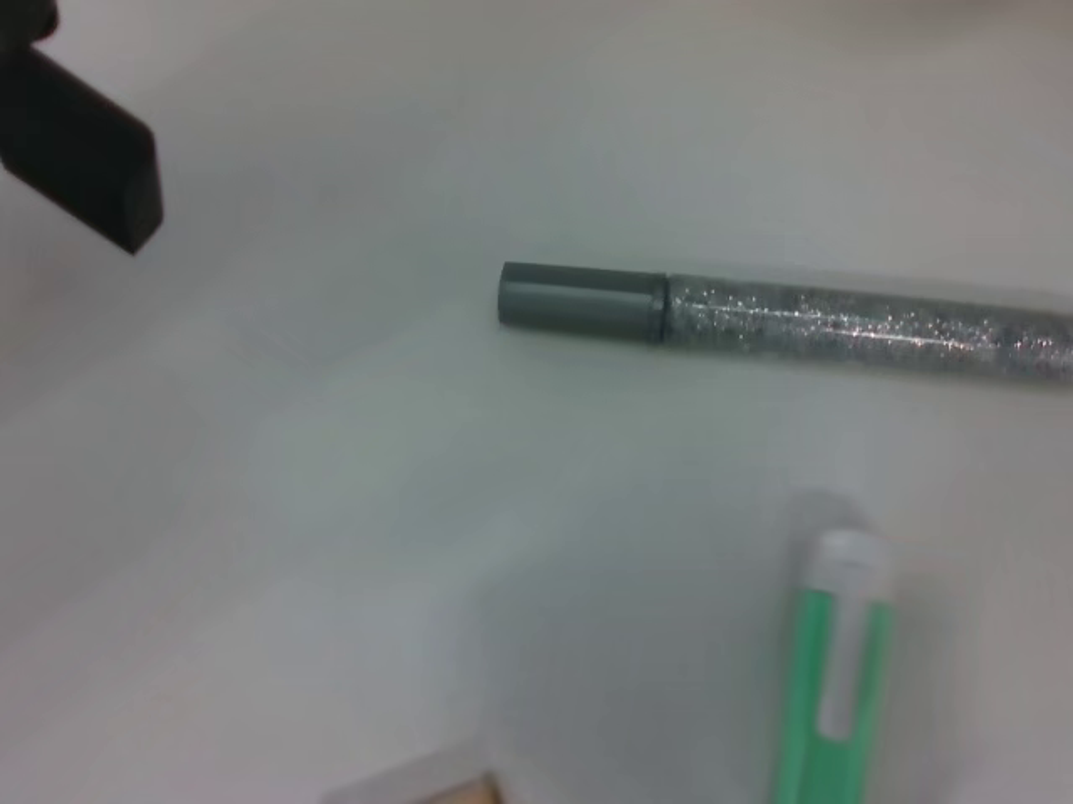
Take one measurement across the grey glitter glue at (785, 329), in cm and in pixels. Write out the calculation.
Real span ≈ 1.4 cm
Edges: (783, 358), (790, 285)
Span in the image = √((790 − 783)² + (358 − 285)²) = 73 px
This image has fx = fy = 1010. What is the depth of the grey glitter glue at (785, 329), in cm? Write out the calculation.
Depth = focal length × real span ÷ span in the image = 1010 × 1.4 ÷ 73 = 19.4 cm
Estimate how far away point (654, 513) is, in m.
0.197
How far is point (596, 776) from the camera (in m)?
0.188
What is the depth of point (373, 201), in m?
0.212
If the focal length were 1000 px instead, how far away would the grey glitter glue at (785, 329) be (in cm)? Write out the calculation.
Depth = focal length × real span ÷ span in the image = 1000 × 1.4 ÷ 73 = 19.2 cm
